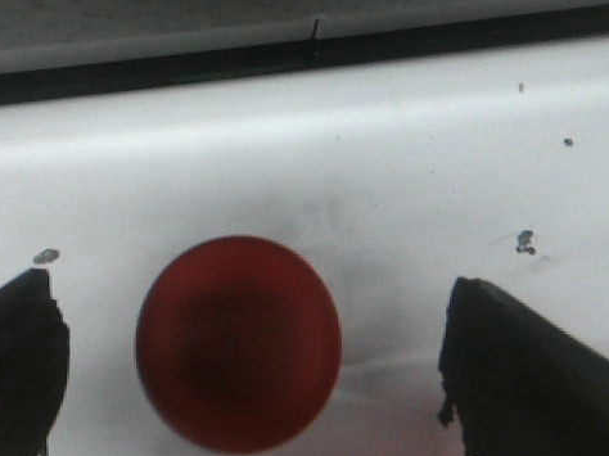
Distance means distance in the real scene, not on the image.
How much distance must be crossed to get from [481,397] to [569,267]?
11.7cm

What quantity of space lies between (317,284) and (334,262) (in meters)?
0.074

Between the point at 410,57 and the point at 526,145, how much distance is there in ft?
0.154

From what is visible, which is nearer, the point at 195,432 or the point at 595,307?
the point at 195,432

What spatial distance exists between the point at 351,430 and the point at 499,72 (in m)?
0.122

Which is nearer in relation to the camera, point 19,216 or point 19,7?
point 19,7

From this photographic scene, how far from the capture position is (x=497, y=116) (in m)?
0.208

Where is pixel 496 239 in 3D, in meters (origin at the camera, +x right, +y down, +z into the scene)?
(0.060, 0.003, 0.203)

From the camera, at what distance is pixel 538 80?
0.692ft

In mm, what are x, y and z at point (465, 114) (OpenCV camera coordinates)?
(52, -37, 207)

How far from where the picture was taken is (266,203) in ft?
0.650

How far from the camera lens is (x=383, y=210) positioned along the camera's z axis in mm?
201

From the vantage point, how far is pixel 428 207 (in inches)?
7.96

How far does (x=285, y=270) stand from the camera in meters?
0.121

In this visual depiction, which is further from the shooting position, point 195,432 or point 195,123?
point 195,123

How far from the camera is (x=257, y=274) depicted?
0.120 m

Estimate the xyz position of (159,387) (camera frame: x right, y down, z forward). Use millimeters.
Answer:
(-26, 29, 116)

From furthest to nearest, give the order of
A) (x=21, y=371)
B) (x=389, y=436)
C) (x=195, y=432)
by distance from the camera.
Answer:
(x=389, y=436), (x=195, y=432), (x=21, y=371)

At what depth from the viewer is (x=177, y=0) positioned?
0.424 feet

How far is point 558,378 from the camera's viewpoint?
8.3 centimetres

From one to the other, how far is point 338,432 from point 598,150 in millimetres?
121

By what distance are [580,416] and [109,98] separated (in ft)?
0.545

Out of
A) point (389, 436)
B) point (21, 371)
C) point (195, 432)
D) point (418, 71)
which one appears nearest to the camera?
point (21, 371)
